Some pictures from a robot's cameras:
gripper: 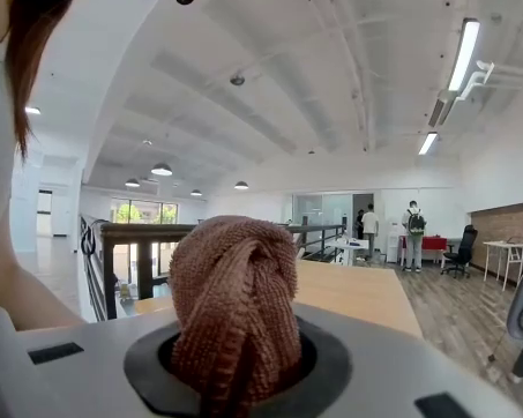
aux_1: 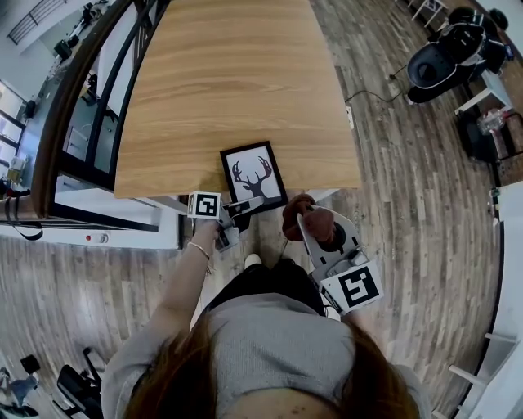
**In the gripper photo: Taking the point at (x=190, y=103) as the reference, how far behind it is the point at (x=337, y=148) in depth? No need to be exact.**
2.5 m.

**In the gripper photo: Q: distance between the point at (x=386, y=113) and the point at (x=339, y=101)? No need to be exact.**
1.3 m.

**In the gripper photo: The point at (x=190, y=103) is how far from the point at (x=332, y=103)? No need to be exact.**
3.4 m.

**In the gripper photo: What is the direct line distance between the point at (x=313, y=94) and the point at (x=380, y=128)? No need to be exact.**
2.4 m.

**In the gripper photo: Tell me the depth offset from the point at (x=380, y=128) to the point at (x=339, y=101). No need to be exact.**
-0.7 m.

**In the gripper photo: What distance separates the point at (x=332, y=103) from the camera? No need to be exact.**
3.7 m.

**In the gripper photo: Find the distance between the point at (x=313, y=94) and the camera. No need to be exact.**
3.4 m.

